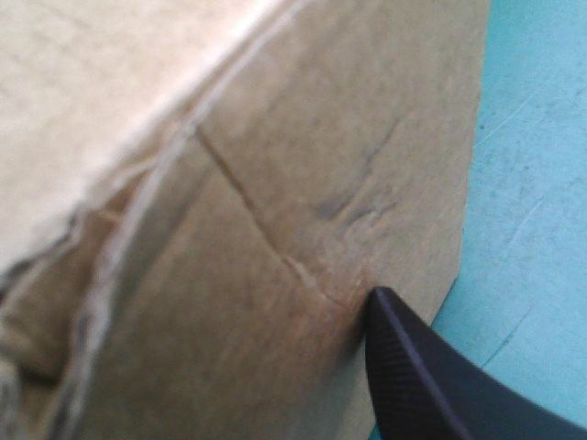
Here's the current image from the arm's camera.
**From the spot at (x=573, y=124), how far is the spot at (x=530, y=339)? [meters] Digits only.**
0.11

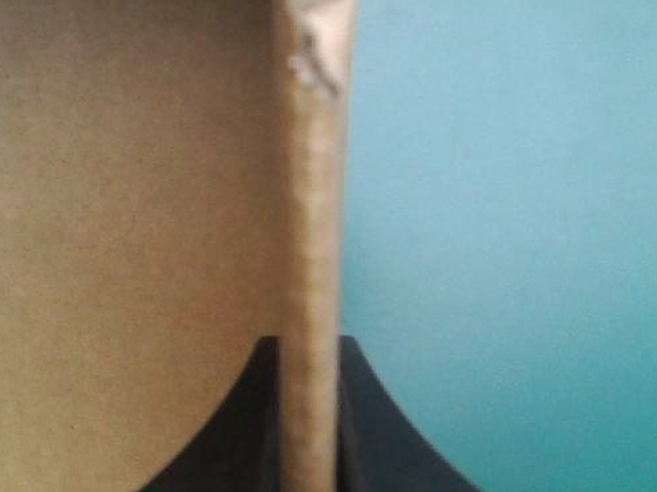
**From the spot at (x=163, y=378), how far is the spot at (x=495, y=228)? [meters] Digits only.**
0.16

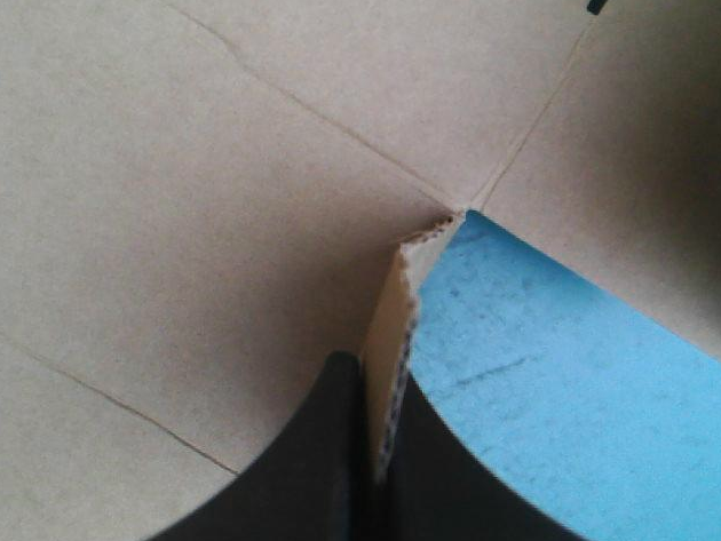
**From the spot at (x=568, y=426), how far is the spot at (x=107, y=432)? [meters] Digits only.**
0.16

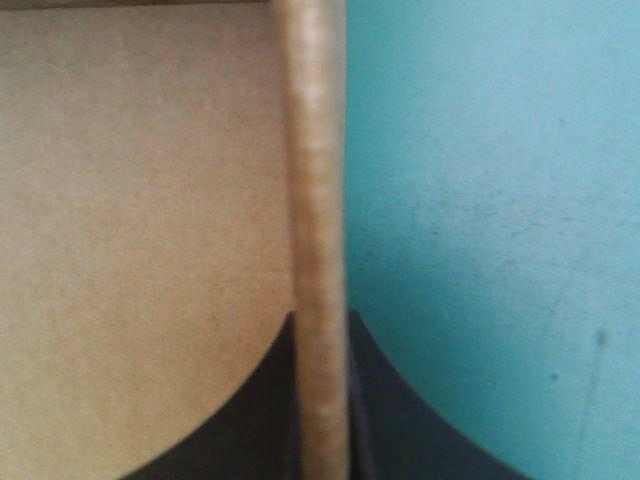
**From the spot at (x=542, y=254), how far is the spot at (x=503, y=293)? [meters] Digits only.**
0.04

